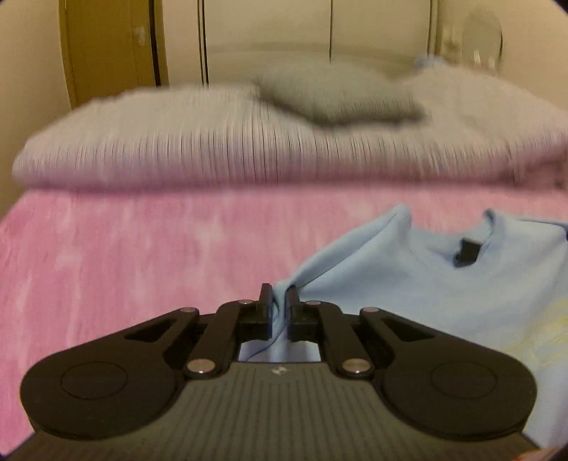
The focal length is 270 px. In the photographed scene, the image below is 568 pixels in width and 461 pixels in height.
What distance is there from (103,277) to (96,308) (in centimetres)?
5.8

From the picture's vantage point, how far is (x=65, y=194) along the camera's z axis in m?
0.48

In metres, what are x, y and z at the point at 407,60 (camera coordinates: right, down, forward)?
(0.929, -1.232, 1.502)

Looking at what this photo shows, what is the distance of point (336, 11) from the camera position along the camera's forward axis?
4.090 feet

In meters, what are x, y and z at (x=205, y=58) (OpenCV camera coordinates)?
(-0.473, -1.048, 1.352)

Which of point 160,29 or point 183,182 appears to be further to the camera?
point 160,29

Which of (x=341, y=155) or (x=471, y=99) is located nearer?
(x=341, y=155)

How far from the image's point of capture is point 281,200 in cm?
47.9

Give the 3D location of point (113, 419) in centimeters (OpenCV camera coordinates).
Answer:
(-3.7, 4.2, 3.7)

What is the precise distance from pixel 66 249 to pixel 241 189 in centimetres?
36.4

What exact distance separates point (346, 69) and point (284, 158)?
37.8 cm

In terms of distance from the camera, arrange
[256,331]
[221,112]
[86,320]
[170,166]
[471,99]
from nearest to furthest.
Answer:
[256,331]
[86,320]
[170,166]
[221,112]
[471,99]

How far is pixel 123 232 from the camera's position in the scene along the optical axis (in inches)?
16.10

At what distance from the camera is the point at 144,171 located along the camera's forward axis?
466mm

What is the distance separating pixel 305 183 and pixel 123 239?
36.0 cm

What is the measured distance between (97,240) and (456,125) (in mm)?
897

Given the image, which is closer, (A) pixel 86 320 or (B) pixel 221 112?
(A) pixel 86 320

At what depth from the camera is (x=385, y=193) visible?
0.51m

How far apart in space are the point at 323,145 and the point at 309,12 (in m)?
1.41

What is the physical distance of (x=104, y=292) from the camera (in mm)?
310

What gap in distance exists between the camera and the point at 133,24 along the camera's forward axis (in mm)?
1047

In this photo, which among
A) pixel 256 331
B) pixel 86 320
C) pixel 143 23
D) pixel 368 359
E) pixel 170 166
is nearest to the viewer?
pixel 368 359

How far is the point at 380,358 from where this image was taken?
0.242ft
